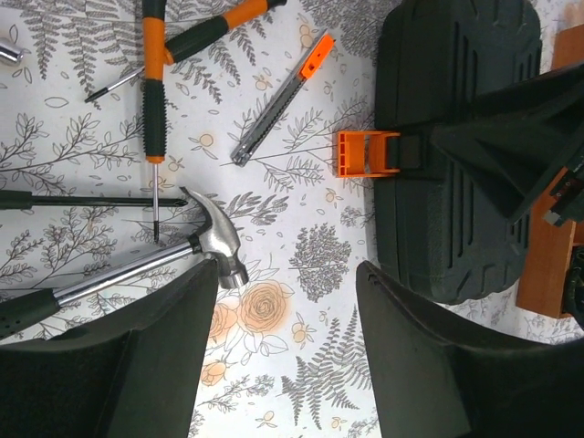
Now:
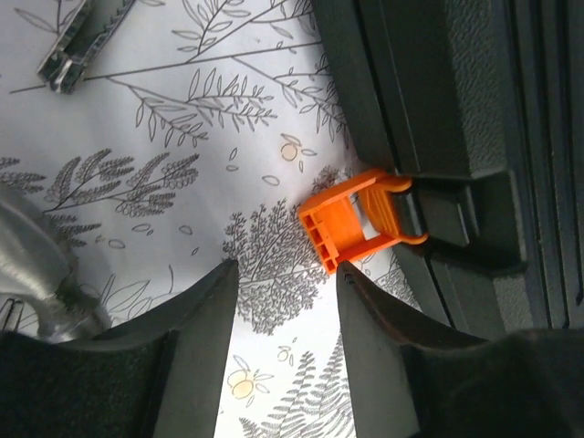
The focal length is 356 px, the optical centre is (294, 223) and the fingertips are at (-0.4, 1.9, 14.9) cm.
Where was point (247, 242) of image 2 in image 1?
[307, 244]
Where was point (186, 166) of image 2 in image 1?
[282, 201]
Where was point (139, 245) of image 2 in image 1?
[258, 240]
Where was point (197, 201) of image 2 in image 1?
[286, 219]
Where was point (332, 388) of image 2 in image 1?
[349, 347]
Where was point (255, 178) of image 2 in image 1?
[313, 210]
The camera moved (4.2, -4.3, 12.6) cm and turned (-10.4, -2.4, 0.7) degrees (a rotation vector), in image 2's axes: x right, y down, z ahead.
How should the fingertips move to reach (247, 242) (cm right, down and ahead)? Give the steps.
Same point in image 1: (307, 244)
Lens distortion: small
Corrected for the turn = (307, 244) rotated by (10.4, 2.4, -0.7) degrees = (322, 179)
Shift in x = 322 - 247 = 75 px
Pixels from centre = 322 - 294 = 28 px
Depth = (focal length * move right - pixels from centre * move ahead) / shift = (356 * 4.2 - 28 * 12.6) / 75 = (1495.2 - 352.8) / 75 = 1142.4 / 75 = 15.2 cm
Right of the camera = (x - centre x) * depth / focal length = (247 - 294) * 15.2 / 356 = -2.0 cm
Down from the camera = (y - centre y) * depth / focal length = (242 - 223) * 15.2 / 356 = 0.8 cm
From the fingertips = (right, down, depth) - fingertips = (-2.0, 0.8, 15.2) - (-0.4, 1.9, 14.9) = (-1.6, -1.1, 0.3) cm
Would closing now pinch that exact spot? maybe
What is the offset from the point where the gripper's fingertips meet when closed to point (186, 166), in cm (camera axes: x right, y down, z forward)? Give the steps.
Same point in image 1: (282, 201)
Lens distortion: small
Corrected for the turn = (282, 201) rotated by (10.4, 2.4, -0.7) degrees = (296, 135)
Shift in x = 296 - 186 = 110 px
Pixels from centre = 296 - 294 = 2 px
Depth = (focal length * move right - pixels from centre * move ahead) / shift = (356 * 4.2 - 2 * 12.6) / 110 = (1495.2 - 25.2) / 110 = 1470 / 110 = 13.4 cm
Right of the camera = (x - centre x) * depth / focal length = (186 - 294) * 13.4 / 356 = -4.1 cm
Down from the camera = (y - centre y) * depth / focal length = (166 - 223) * 13.4 / 356 = -2.1 cm
From the fingertips = (right, down, depth) - fingertips = (-4.1, -2.1, 13.4) - (-0.4, 1.9, 14.9) = (-3.7, -4.0, -1.5) cm
Would closing now pinch that exact spot? no
